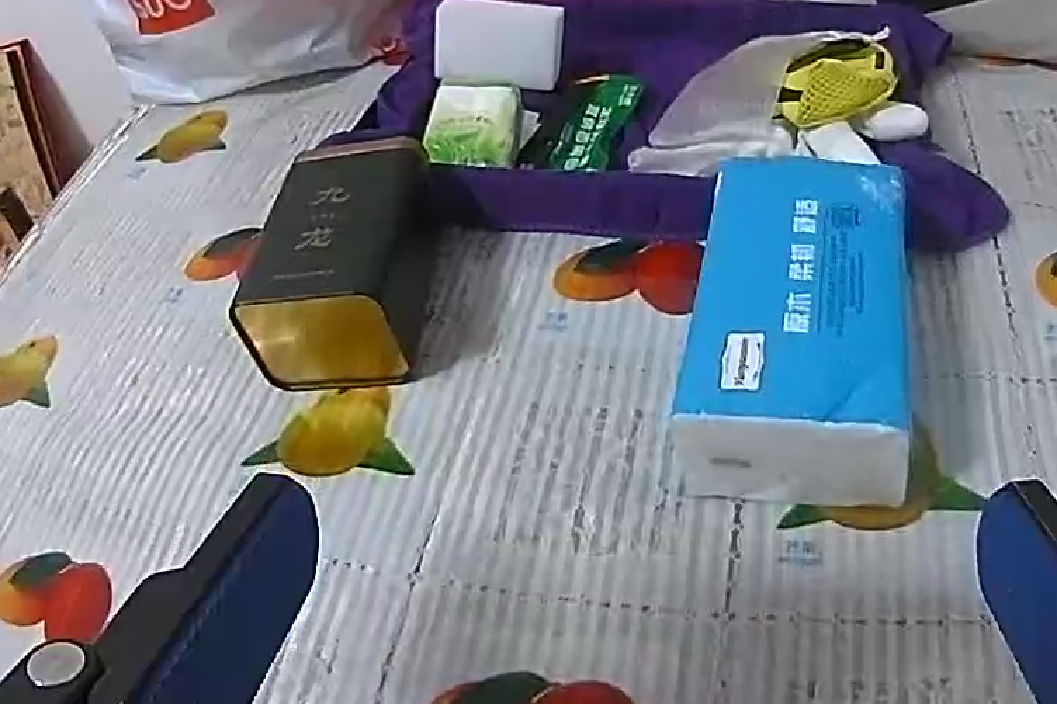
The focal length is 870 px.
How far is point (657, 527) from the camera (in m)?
0.33
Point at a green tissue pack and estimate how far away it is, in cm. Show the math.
Position in the image: (474, 124)
Opposite edges: (427, 122), (524, 128)
Apparent size = sqrt((524 - 427)**2 + (128 - 122)**2) = 97 px
True size ~ 6.0 cm
Distance = focal length * true size / apparent size = 870 * 6.0 / 97 = 53.8 cm
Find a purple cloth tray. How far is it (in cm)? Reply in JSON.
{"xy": [576, 212], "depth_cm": 46.4}
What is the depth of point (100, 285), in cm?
48.7
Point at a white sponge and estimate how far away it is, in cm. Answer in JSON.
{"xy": [499, 40], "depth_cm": 54.3}
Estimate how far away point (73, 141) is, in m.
0.90
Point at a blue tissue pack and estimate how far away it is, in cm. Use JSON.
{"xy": [801, 318], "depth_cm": 33.1}
